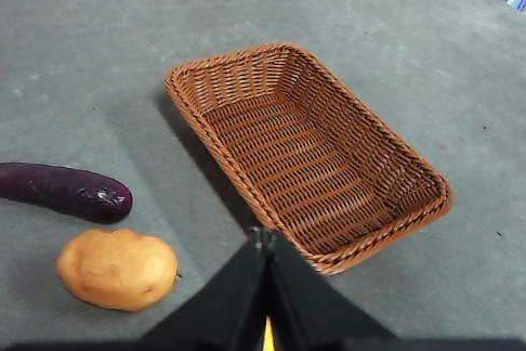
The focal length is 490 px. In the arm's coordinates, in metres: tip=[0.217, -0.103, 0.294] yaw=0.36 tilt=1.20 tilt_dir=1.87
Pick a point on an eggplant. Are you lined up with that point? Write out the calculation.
Eggplant: pixel (47, 189)
Going straight down, the gripper lands: below the picture
Error right in the picture ≈ -0.163 m
Error up in the picture ≈ 0.227 m
Picture right, in the arm's axes = (cos(yaw), sin(yaw)) = (cos(0.36), sin(0.36)) = (0.936, 0.352)
Picture up, in the arm's axes = (-sin(yaw), cos(yaw)) = (-0.352, 0.936)
Move = error right × picture right + error up × picture up = -0.163 × (0.936, 0.352) + 0.227 × (-0.352, 0.936) = (-0.232, 0.155) m
New position = tip + move = (0.217, -0.103) + (-0.232, 0.155) = (-0.015, 0.052) m
Length of the move = √((-0.232)² + 0.155²) = 0.279 m
Lined up (within 0.02 m)? 0.279 ≥ 0.02, so no
